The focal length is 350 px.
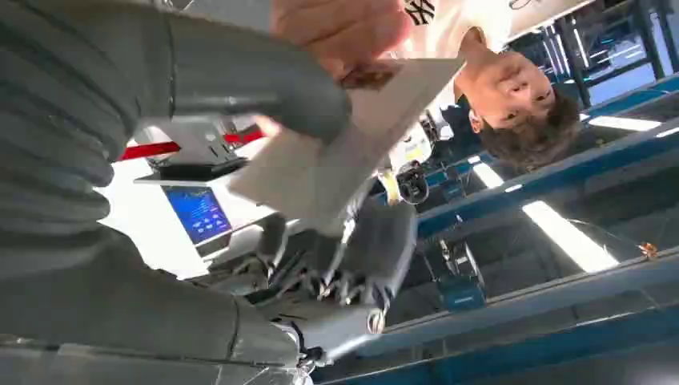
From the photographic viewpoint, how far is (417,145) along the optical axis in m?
2.045

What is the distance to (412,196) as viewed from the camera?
2.297m

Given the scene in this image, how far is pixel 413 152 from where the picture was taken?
6.759ft
